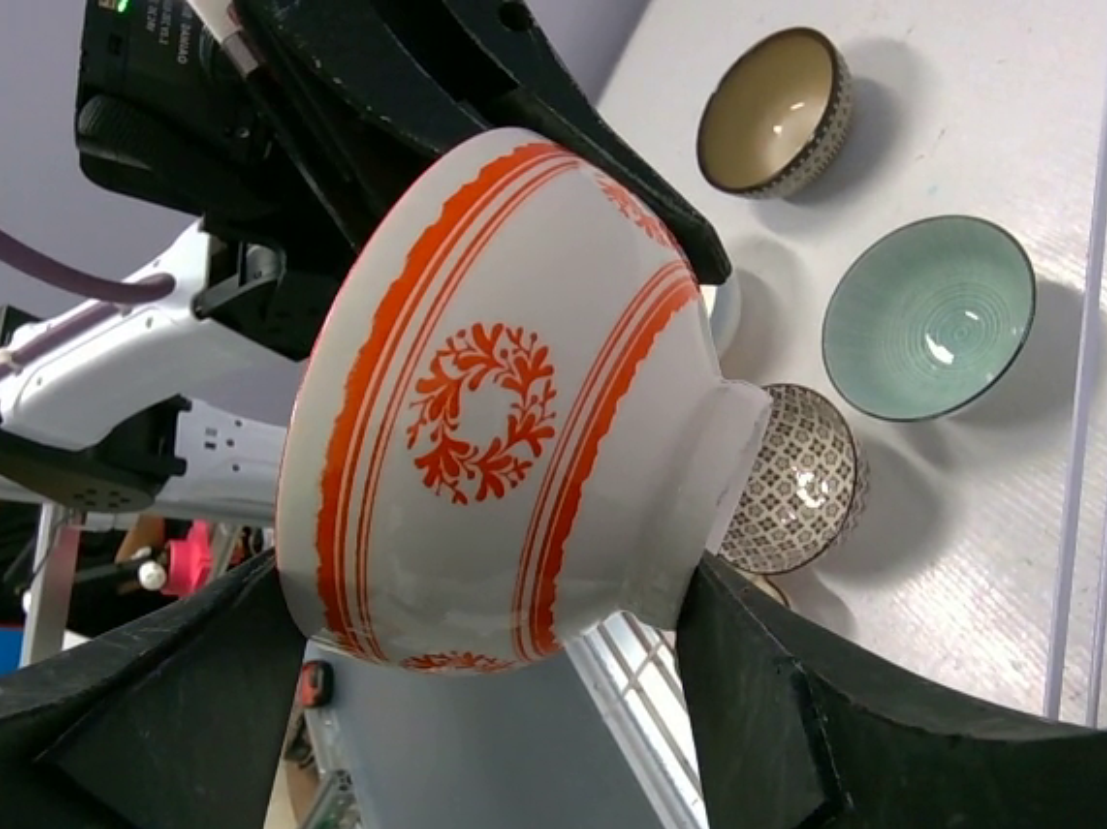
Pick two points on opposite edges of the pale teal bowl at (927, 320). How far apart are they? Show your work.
True span ≈ 10.1 cm
Edge pixels: (864, 253), (993, 382)
Span in pixels = √((993 − 864)² + (382 − 253)²) = 182 px
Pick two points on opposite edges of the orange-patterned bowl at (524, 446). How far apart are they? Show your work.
True span ≈ 9.4 cm
Edge pixels: (426, 668), (623, 188)
Span in pixels = √((623 − 426)² + (668 − 188)²) = 519 px
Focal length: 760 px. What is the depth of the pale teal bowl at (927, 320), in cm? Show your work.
Distance from the camera = focal length × true span ÷ span in pixels = 760 × 10.1 ÷ 182 = 42.2 cm
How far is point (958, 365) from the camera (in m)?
0.425
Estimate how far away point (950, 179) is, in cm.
46.1
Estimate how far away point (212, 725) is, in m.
0.101
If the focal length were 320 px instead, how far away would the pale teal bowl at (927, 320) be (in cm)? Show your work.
Distance from the camera = focal length × true span ÷ span in pixels = 320 × 10.1 ÷ 182 = 17.8 cm
